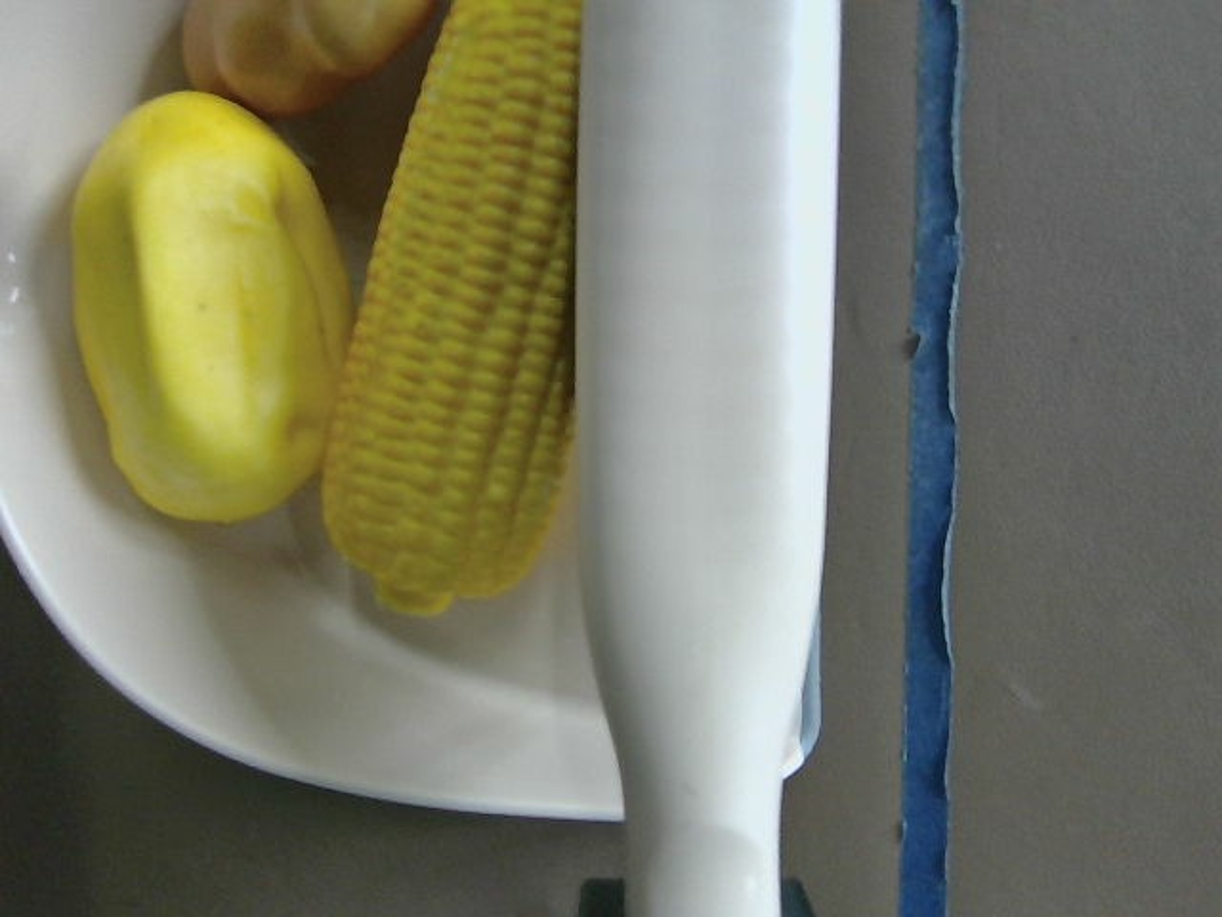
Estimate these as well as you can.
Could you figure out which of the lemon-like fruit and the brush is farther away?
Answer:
the lemon-like fruit
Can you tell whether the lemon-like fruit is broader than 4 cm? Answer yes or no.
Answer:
yes
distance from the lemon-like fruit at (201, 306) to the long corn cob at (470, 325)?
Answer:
5.6 cm
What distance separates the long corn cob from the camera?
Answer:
16.6 cm
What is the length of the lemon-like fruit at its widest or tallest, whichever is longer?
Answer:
8.8 cm
